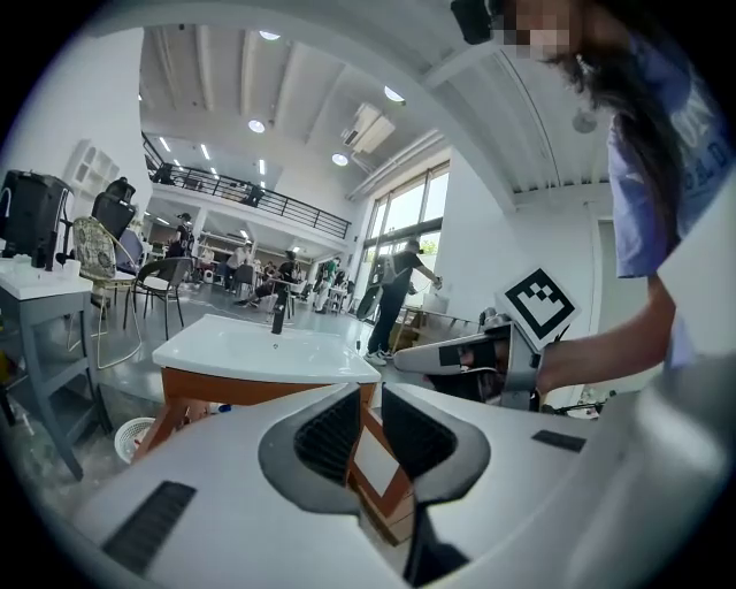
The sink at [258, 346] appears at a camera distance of 0.6 metres.
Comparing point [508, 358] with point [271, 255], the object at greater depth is point [271, 255].
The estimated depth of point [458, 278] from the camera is 2.4 metres.
